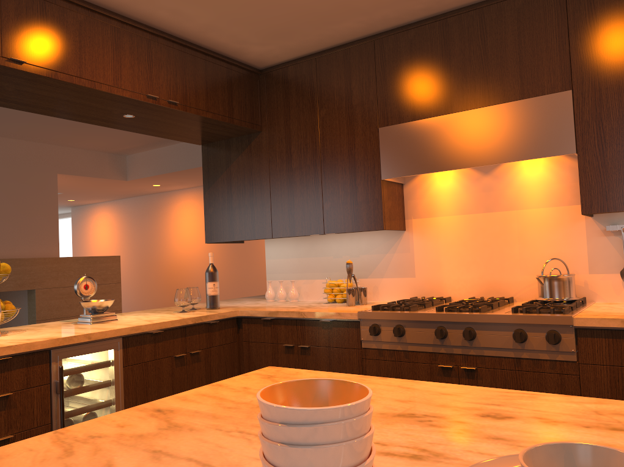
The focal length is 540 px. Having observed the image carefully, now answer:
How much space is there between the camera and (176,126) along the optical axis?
3.59 metres

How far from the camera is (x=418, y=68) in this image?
315 centimetres

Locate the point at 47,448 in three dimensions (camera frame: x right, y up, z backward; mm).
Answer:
(-459, -374, -939)

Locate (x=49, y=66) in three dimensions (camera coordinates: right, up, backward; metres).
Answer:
(-1.24, 0.79, -2.57)

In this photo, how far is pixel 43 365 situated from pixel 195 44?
2066 millimetres

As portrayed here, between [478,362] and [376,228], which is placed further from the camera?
[376,228]

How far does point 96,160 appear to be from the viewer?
27.0 ft

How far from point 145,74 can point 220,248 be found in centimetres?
646

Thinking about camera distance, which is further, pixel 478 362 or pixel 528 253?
pixel 528 253

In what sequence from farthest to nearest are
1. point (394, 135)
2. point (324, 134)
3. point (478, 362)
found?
1. point (324, 134)
2. point (394, 135)
3. point (478, 362)

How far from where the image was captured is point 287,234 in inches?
145

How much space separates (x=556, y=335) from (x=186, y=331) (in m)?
1.95

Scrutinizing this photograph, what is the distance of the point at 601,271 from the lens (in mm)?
2873

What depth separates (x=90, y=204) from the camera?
37.9 ft

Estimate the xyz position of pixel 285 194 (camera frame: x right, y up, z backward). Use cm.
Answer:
(-18, 27, -371)

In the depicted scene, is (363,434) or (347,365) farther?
(347,365)

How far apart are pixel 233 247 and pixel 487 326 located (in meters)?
6.98

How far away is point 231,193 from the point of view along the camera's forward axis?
400 cm

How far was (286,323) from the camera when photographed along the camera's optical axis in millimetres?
3257

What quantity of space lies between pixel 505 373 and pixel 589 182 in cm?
101

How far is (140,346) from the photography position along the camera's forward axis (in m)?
2.86

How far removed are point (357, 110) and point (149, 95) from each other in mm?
1244

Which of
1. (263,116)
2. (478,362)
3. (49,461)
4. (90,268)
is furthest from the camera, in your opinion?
(90,268)
